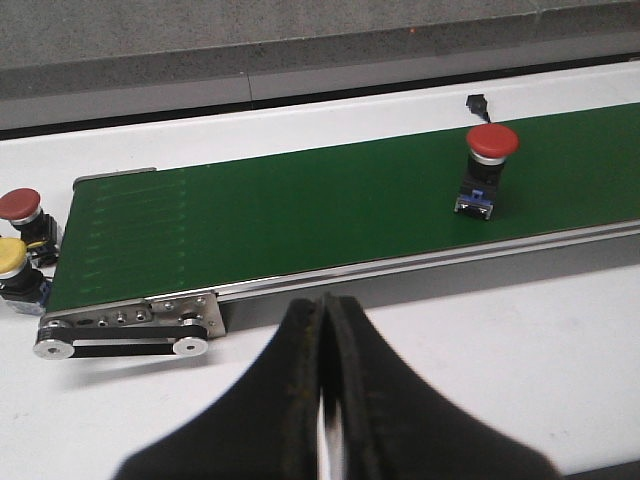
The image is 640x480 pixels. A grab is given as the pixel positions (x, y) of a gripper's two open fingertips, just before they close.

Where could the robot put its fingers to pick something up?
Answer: [[447, 160], [525, 176]]

